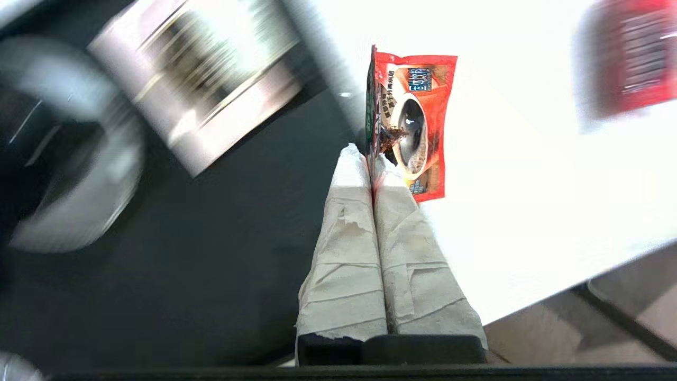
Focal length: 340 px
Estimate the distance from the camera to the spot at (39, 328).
about 207 millimetres
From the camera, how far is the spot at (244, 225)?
about 197 millimetres
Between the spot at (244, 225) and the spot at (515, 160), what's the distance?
about 159 millimetres
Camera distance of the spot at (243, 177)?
about 191 millimetres
